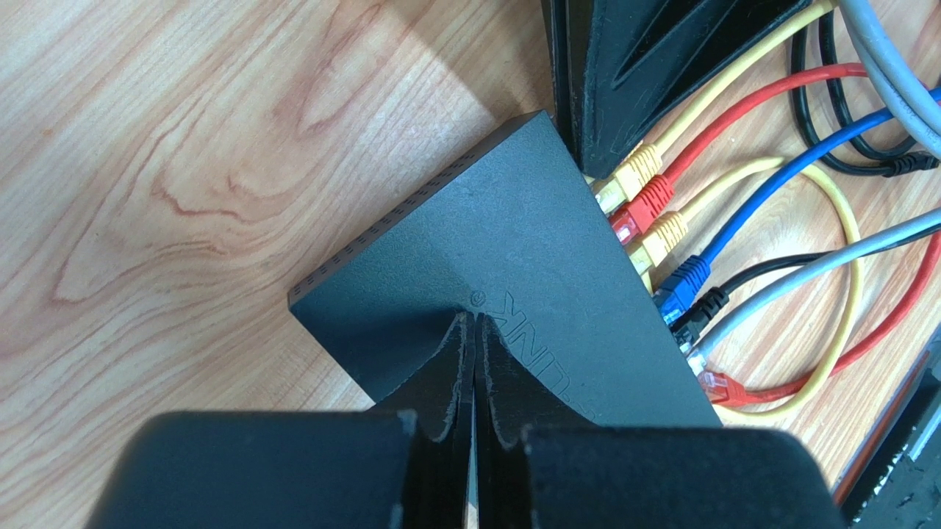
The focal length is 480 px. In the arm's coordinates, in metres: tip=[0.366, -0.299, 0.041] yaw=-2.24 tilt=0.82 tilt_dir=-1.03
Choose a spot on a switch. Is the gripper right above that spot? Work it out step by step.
Switch: at (497, 243)
Going straight down, the gripper lands at: (446, 310)
Error right in the image ≈ 0.010 m
Error up in the image ≈ 0.027 m
Image right, in the arm's axes = (cos(yaw), sin(yaw)) = (cos(-2.24), sin(-2.24)) = (-0.620, -0.784)
Image up, in the arm's axes = (-sin(yaw), cos(yaw)) = (0.784, -0.620)
Move = error right × image right + error up × image up = 0.010 × (-0.620, -0.784) + 0.027 × (0.784, -0.620) = (0.015, -0.025) m
Target = tip + move = (0.366, -0.299) + (0.015, -0.025) = (0.381, -0.324) m
Distance to move = √(0.015² + (-0.025)²) = 0.029 m
Lined up (within 0.02 m)? 0.029 ≥ 0.02, so no
